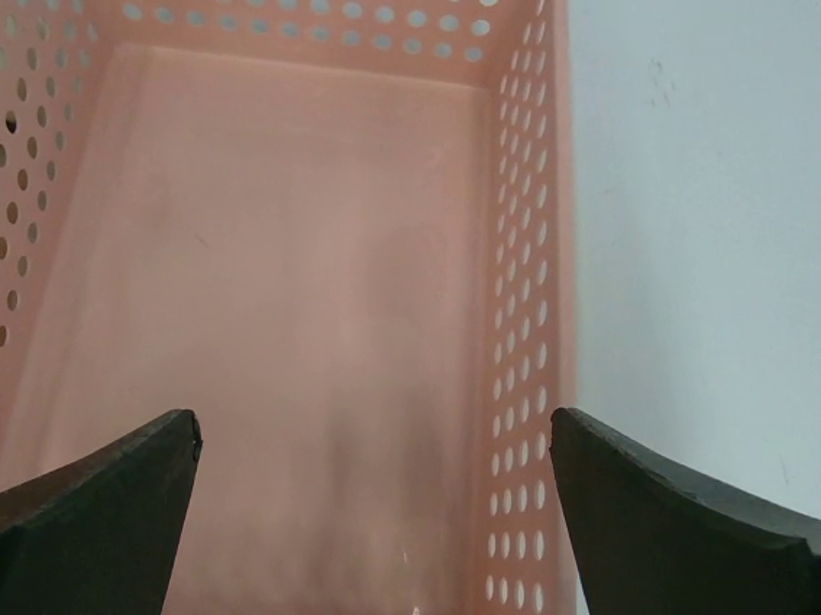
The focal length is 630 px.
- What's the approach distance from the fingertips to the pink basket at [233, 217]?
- around 145 mm
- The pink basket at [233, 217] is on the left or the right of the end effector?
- left
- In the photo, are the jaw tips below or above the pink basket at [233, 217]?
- below
